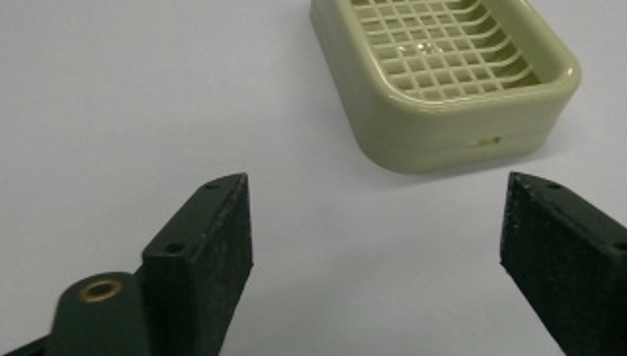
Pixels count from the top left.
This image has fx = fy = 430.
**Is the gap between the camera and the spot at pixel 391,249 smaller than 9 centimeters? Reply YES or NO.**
NO

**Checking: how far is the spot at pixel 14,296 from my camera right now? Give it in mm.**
Roughly 132 millimeters from the viewpoint.

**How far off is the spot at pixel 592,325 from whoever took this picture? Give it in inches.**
Its depth is about 2.7 inches.

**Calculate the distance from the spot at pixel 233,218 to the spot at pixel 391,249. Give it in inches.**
Approximately 2.9 inches.

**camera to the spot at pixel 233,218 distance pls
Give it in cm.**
I'd say 8.9 centimeters.

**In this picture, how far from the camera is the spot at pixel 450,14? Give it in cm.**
Estimated at 20.0 centimeters.

